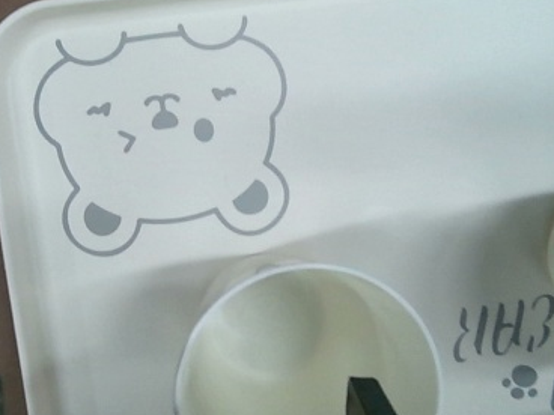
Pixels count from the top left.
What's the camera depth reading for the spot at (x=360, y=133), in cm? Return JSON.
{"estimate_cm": 25.0}
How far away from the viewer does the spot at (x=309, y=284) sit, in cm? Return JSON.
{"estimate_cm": 24.9}
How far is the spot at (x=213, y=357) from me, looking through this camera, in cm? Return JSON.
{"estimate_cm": 24.3}
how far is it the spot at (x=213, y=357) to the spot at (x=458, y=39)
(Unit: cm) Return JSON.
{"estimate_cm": 16.9}
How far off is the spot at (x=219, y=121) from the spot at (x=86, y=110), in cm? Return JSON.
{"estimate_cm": 5.4}
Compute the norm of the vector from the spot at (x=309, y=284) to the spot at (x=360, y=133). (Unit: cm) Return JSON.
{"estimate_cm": 6.7}
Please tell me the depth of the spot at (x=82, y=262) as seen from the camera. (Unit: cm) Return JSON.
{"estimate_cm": 23.4}
